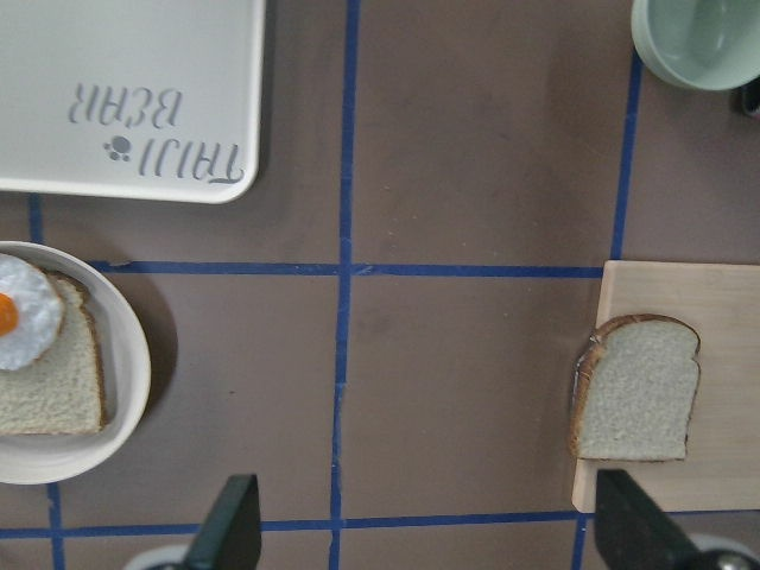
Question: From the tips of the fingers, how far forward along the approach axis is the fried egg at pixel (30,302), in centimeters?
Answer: Approximately 25.9 cm.

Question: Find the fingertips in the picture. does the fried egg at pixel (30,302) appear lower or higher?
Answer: In the picture, the fried egg at pixel (30,302) appears higher than the fingertips.

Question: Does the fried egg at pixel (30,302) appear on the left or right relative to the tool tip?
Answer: That's left.

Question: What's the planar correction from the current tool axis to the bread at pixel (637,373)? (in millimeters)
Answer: Move 210 mm right and 55 mm down.

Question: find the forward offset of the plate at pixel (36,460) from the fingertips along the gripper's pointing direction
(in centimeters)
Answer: The plate at pixel (36,460) is 28.1 cm ahead.

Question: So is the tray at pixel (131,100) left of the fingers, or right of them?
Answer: Confirmed: left.

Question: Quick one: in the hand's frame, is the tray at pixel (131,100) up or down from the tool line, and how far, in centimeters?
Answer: Move the gripper 16.9 cm up.

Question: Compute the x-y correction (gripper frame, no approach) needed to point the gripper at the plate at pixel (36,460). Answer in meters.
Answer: Move 0.299 m left and 0.119 m down.

